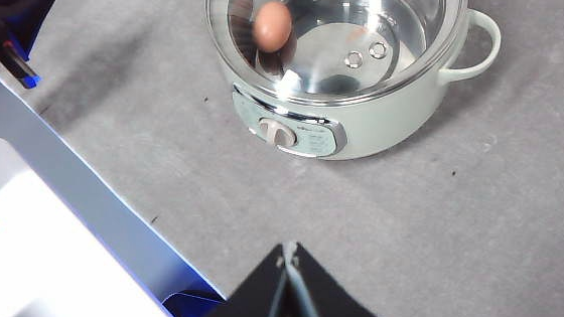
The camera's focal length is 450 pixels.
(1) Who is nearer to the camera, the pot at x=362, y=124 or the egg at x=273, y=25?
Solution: pot
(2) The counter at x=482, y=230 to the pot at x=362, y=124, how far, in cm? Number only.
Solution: 17.0
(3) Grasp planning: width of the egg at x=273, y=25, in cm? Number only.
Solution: 4.1
